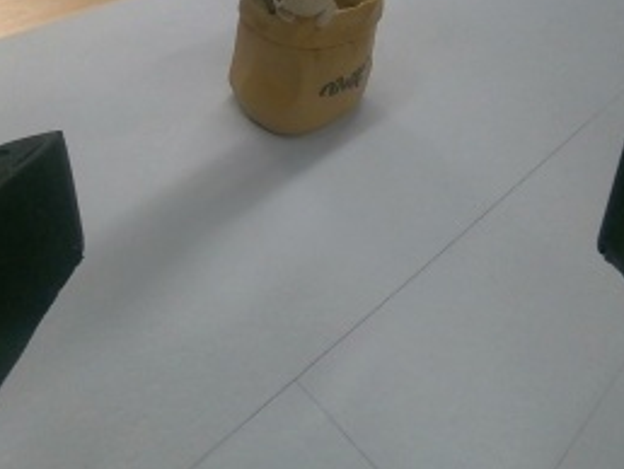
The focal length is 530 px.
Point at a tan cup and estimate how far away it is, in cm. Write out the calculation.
Position in the image: (301, 61)
Endpoints: (238, 31), (371, 53)
Apparent span = sqrt((371 - 238)^2 + (53 - 31)^2) = 135 px
Actual span: about 7.5 cm
Depth = focal length * actual span / apparent span = 530 * 7.5 / 135 = 29.4 cm
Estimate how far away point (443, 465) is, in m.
0.198
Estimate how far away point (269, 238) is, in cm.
26.1
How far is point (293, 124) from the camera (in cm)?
29.7
